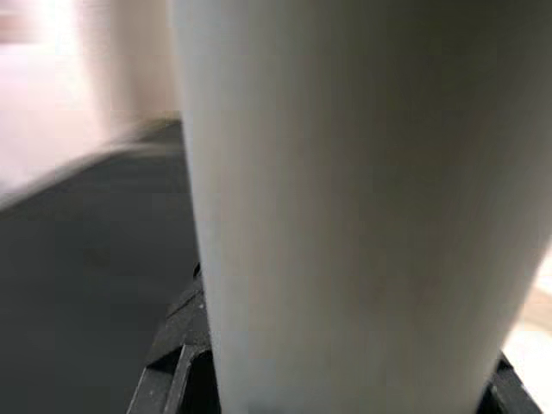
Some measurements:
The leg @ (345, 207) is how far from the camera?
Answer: 4.4 cm.
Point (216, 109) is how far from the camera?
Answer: 4.5 cm.
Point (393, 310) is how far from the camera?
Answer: 5.0 cm.
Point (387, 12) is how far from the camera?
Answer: 3.6 cm.
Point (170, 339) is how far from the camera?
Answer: 6.4 cm.
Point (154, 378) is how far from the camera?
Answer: 5.9 cm.
